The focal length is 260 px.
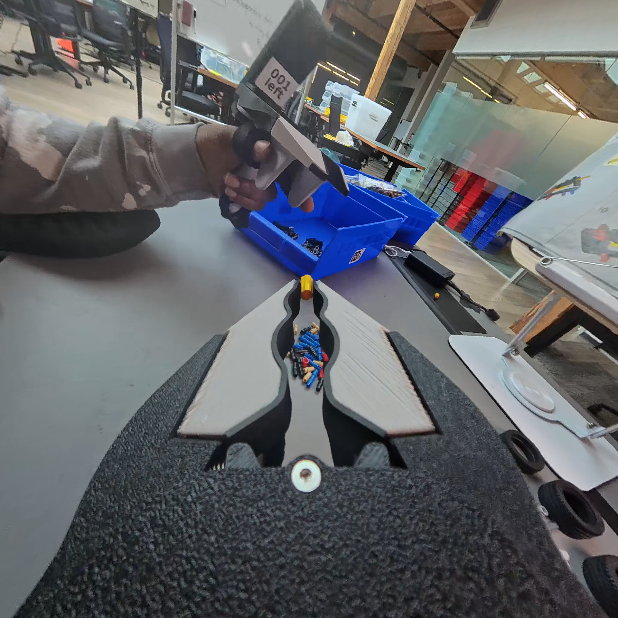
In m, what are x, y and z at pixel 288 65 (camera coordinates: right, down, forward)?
(-0.020, -0.244, 0.260)

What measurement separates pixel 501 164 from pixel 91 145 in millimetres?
5227

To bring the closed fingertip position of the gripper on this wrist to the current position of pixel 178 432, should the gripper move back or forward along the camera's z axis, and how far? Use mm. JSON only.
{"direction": "back", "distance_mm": 89}

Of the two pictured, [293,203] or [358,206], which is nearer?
[293,203]

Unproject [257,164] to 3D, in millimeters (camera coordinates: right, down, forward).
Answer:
(-50, -142, 254)

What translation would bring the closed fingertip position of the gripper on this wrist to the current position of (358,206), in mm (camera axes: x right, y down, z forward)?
(112, -219, 435)

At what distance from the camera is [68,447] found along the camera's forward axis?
16.4 centimetres

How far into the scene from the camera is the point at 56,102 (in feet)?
8.266

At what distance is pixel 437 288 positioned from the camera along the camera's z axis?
1.911 ft

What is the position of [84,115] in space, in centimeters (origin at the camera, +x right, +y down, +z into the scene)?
(-220.9, -190.2, 254.8)

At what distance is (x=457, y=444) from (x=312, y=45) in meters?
0.344

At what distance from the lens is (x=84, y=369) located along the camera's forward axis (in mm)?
201

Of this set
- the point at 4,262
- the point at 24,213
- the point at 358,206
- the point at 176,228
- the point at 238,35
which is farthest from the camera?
the point at 238,35

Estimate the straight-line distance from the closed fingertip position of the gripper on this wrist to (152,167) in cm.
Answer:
26.8

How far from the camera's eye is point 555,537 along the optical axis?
0.767ft

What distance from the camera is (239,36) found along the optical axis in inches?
70.20

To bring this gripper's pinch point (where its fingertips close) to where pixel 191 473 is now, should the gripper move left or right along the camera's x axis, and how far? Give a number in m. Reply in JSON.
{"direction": "left", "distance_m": 0.025}

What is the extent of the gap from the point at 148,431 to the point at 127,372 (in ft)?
0.603

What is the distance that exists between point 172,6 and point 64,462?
2.555 metres

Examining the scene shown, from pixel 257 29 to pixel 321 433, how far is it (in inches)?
101.56

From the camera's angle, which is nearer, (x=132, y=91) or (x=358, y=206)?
(x=358, y=206)

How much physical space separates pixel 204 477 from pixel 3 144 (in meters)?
0.398

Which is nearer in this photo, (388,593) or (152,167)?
(388,593)

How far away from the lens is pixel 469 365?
38.9 cm

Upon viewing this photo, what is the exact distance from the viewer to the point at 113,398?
193 millimetres

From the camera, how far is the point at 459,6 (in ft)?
14.157

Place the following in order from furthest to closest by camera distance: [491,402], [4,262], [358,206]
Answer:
[358,206], [491,402], [4,262]
